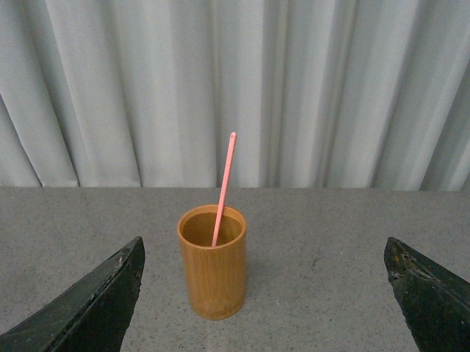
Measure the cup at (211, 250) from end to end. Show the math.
Actual size ≈ 14.7 cm
Opposite edges: (211, 204), (211, 319)
Size in the image = 319 − 204 = 115 px
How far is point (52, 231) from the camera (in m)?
0.530
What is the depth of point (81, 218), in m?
0.561
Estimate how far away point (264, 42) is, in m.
0.513
